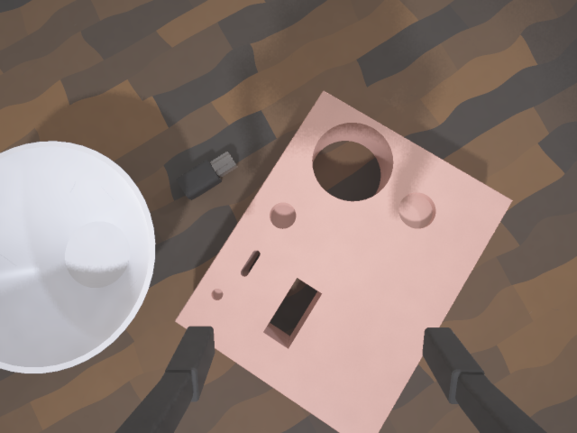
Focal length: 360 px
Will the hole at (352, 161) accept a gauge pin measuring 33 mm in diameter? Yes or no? yes
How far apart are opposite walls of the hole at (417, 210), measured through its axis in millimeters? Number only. 22
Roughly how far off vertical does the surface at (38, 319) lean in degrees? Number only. 35
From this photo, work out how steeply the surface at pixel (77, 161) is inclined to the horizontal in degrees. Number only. 61
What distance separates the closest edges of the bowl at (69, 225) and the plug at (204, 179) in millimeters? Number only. 34
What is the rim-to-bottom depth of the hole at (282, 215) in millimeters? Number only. 11
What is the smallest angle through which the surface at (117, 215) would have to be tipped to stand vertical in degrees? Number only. 38
